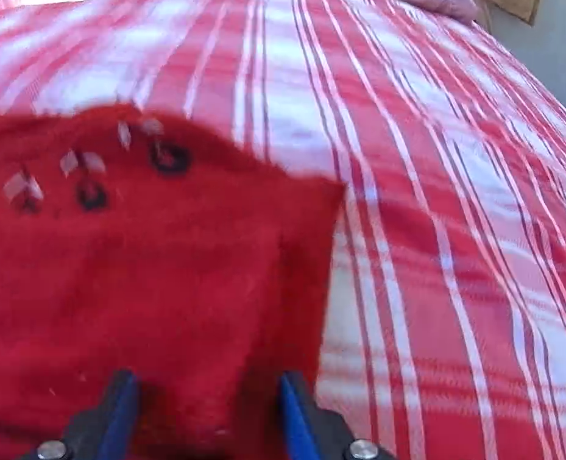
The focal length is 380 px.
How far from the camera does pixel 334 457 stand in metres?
0.073

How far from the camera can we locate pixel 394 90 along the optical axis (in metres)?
0.368

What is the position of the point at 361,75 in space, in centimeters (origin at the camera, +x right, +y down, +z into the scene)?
(9.1, -16.7, 37.6)

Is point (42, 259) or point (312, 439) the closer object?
point (312, 439)

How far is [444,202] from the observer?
9.59 inches

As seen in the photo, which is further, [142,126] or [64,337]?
[142,126]

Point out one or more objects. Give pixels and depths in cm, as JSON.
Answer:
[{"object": "bare red-and-white plaid bedspread", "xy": [490, 235], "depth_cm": 23.5}]

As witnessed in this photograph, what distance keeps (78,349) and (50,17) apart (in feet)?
2.022

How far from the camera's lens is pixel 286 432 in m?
0.099

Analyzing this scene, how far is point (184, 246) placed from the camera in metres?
0.151

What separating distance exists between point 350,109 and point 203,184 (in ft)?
0.539

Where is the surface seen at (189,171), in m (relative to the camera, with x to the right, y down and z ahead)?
(-0.052, -0.034, 0.207)

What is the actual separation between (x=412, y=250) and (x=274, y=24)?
0.401 meters

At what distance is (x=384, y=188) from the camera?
0.766ft

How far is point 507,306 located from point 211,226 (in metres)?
0.174

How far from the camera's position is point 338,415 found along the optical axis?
0.296 ft

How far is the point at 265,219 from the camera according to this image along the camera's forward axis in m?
0.174

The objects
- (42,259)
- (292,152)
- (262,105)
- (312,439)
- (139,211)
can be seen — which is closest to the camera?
(312,439)
